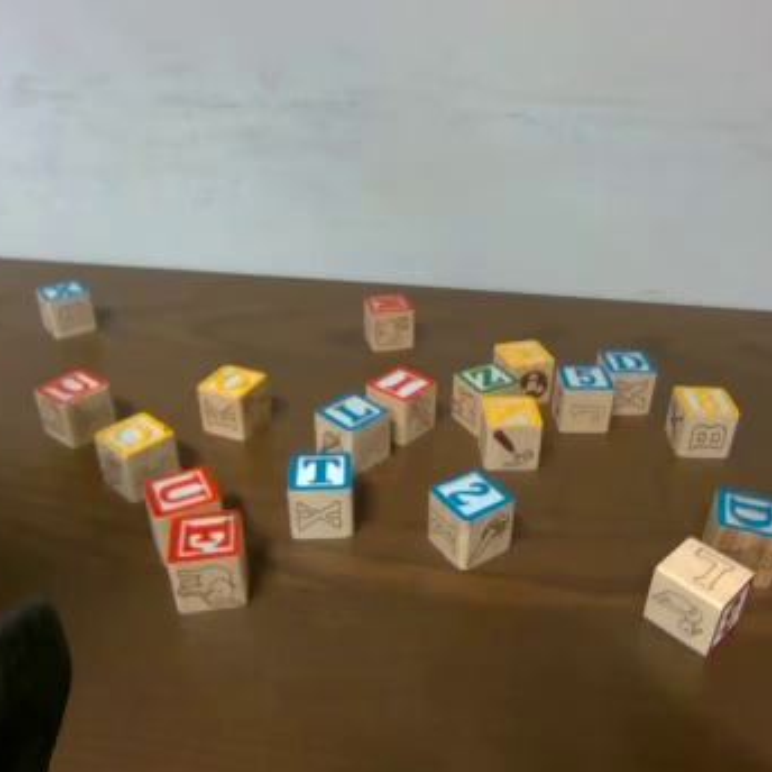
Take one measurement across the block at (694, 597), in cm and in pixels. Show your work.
Actual span ~ 3.9 cm
Endpoints: (672, 634), (720, 555)
Apparent span = sqrt((720 - 672)**2 + (634 - 555)**2) = 92 px
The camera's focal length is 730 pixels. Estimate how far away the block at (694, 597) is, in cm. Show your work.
Distance from the camera = focal length * actual span / apparent span = 730 * 3.9 / 92 = 30.9 cm
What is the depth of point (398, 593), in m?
0.33
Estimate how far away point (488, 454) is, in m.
0.40
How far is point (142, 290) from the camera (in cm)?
60.1
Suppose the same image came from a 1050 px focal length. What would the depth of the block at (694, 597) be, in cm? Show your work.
Distance from the camera = focal length * actual span / apparent span = 1050 * 3.9 / 92 = 44.5 cm
